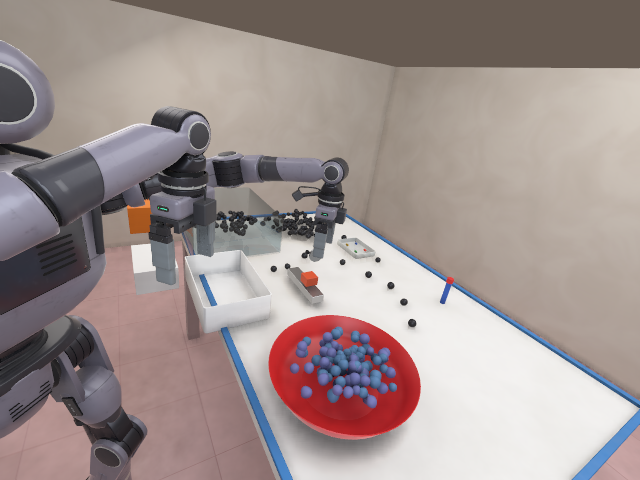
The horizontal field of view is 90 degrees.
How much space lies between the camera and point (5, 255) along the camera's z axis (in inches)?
11.59

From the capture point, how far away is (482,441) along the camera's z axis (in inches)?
30.96

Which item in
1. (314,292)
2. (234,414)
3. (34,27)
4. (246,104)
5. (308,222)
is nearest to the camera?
(314,292)

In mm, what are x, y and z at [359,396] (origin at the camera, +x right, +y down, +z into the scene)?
(97, 385, 784)

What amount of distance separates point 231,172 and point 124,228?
2475mm

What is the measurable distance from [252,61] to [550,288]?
3.011m

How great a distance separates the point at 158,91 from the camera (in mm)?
2505

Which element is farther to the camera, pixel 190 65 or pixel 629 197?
pixel 190 65

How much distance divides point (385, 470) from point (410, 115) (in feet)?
10.909

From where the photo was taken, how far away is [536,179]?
238.7 cm

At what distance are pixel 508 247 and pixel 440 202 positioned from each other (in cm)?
77.1

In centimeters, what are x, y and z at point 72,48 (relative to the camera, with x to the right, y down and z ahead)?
(-168.3, -130.2, 216.4)

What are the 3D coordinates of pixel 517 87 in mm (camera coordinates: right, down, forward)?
(1511, -1167, 2435)

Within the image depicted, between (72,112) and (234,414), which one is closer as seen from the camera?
(234,414)

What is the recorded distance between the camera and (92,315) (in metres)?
2.028

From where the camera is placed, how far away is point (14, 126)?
1.422ft

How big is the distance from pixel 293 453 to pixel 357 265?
3.083 feet

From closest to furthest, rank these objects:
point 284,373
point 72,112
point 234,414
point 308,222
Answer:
point 284,373
point 234,414
point 308,222
point 72,112

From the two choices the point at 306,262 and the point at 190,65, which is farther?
the point at 190,65

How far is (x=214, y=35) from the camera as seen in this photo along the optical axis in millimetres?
2533

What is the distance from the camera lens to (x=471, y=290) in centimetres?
294.8

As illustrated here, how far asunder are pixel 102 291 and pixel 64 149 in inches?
43.49

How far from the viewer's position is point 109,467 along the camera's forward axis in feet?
3.067
